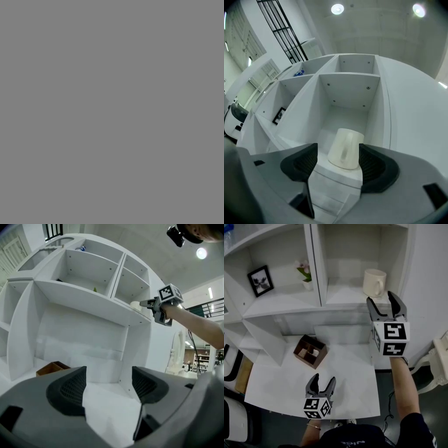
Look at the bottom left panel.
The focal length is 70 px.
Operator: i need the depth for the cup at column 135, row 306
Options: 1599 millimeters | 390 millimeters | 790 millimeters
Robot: 390 millimeters
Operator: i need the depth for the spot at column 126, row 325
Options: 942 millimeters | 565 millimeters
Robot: 565 millimeters
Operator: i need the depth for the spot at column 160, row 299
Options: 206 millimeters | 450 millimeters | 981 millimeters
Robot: 206 millimeters
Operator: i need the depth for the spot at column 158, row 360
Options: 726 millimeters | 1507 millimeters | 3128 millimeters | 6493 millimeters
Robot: 726 millimeters
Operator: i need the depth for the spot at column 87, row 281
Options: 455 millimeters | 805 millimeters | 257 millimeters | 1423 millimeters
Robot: 455 millimeters
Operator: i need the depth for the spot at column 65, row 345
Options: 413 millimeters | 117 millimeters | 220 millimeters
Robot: 413 millimeters
